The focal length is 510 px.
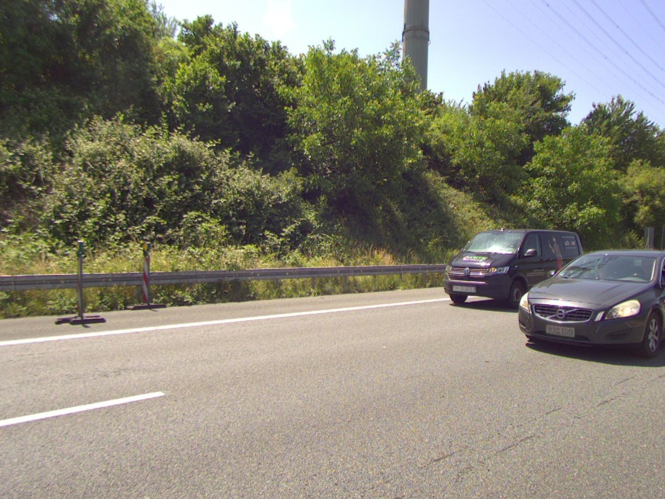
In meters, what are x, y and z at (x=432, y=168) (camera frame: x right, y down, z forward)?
(6.47, -5.07, 33.11)

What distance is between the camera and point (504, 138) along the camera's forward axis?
34.2m

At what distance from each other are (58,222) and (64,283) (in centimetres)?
386

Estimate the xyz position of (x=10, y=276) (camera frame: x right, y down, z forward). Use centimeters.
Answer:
(-661, 53, 1060)

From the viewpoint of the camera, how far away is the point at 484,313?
11.1 m

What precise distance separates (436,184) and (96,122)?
791 inches

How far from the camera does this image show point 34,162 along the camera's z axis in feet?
51.4

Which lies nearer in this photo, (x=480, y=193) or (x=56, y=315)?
(x=56, y=315)

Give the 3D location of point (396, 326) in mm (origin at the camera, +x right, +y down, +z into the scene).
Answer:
(1153, 1346, 9261)

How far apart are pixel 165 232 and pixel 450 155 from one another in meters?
24.9

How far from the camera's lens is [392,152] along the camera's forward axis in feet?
78.0

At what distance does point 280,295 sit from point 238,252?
67.6 inches

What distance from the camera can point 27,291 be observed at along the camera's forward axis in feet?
35.7

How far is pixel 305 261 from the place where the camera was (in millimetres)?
17513

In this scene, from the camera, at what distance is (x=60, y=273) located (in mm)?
12374

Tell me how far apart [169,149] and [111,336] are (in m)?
11.1

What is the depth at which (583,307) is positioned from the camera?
6.99m

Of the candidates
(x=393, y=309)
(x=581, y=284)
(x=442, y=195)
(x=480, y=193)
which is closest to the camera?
(x=581, y=284)

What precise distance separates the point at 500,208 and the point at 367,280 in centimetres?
1846

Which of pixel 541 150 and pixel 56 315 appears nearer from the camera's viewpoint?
pixel 56 315

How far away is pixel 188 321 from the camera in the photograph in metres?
9.85

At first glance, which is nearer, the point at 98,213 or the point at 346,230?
the point at 98,213

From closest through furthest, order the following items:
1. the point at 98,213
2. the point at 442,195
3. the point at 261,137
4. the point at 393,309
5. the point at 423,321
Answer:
1. the point at 423,321
2. the point at 393,309
3. the point at 98,213
4. the point at 261,137
5. the point at 442,195
